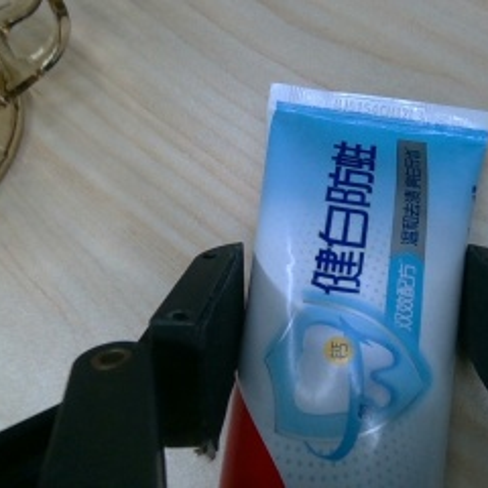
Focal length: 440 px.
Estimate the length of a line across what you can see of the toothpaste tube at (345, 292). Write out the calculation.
True size ≈ 3.9 cm
Edge pixels: (251, 281), (458, 307)
Size in pixels = √((458 − 251)² + (307 − 281)²) = 209 px
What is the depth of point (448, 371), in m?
0.08
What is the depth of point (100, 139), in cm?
13.0
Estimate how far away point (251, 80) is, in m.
0.13
